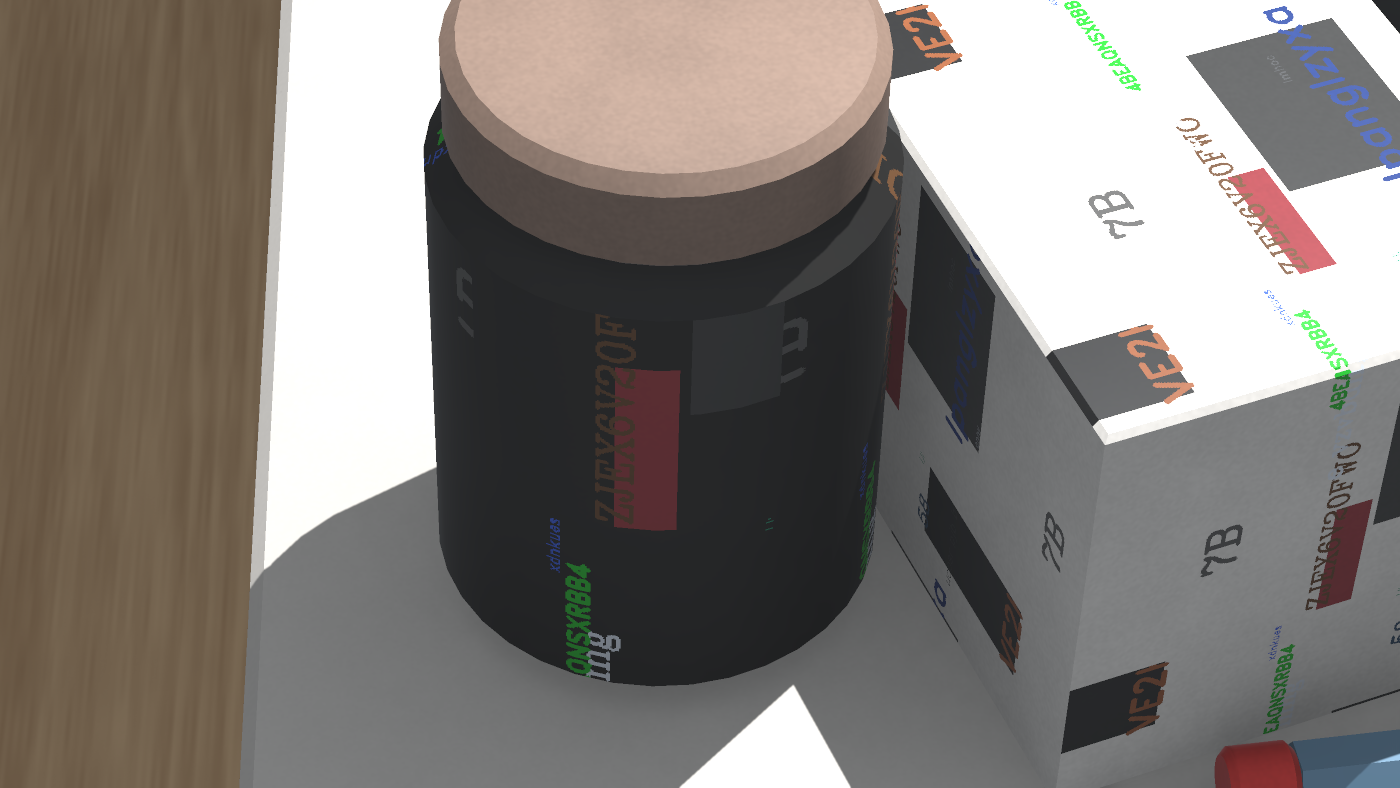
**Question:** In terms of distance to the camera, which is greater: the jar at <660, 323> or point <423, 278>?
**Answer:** point <423, 278>

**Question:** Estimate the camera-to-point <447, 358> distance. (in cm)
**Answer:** 48.2

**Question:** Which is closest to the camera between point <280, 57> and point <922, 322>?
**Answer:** point <922, 322>

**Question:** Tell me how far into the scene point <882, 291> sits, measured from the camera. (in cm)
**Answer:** 47.5

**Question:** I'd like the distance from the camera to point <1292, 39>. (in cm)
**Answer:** 49.9

